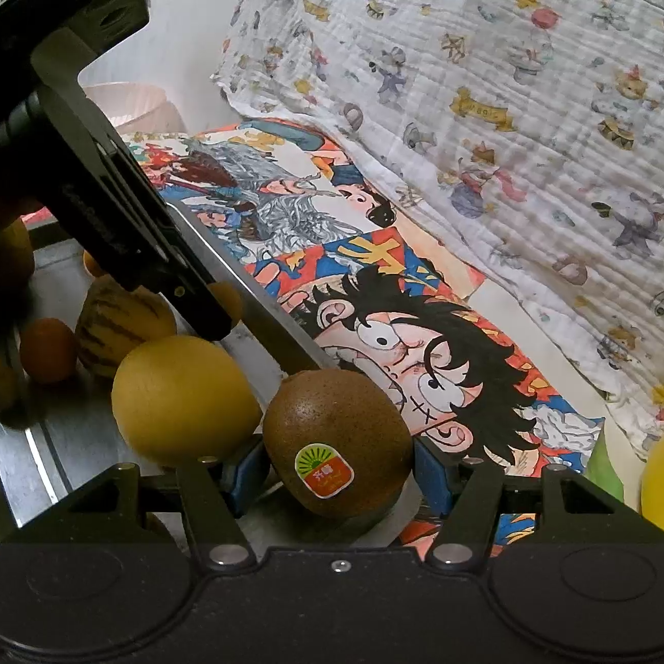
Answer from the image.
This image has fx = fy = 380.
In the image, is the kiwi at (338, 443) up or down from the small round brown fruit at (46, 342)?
Down
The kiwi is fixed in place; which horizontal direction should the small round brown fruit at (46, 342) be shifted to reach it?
Right
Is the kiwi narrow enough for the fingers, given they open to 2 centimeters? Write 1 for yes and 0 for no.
0
